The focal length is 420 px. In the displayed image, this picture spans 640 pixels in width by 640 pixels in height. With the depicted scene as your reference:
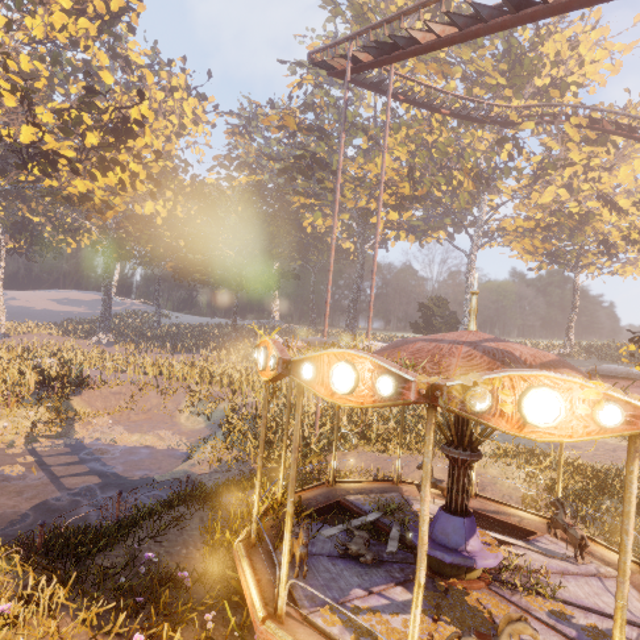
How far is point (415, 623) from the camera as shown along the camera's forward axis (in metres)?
4.57

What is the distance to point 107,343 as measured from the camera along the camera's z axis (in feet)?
161

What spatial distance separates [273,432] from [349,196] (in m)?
31.6

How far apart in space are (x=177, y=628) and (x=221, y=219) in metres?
48.2

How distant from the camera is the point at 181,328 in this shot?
59207 millimetres

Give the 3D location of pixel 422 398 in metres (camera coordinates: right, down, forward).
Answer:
(1.05, 0.82, 4.50)

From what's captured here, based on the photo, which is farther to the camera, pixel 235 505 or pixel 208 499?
pixel 208 499

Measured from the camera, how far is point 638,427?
13.4 feet

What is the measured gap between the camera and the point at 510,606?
695 cm

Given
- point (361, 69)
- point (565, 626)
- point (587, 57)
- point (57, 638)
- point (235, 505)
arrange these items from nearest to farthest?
point (57, 638)
point (565, 626)
point (235, 505)
point (361, 69)
point (587, 57)

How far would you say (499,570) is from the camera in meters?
8.01

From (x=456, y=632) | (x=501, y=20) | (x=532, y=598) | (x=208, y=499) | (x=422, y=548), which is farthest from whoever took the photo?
(x=501, y=20)

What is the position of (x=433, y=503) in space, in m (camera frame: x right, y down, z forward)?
(2.82, 4.63, 10.80)

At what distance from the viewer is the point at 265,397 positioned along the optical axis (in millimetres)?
7628

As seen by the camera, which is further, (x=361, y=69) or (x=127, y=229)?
(x=127, y=229)

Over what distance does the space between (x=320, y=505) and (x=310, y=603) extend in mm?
3722

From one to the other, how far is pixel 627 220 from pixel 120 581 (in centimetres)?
4358

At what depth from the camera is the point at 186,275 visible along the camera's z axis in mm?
47936

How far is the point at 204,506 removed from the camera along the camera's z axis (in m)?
10.7

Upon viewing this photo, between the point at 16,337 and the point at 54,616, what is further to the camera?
the point at 16,337

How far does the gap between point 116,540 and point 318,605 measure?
474 cm

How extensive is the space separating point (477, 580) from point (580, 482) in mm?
8992

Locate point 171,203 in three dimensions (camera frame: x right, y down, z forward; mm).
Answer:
(-18649, -14536, 51559)
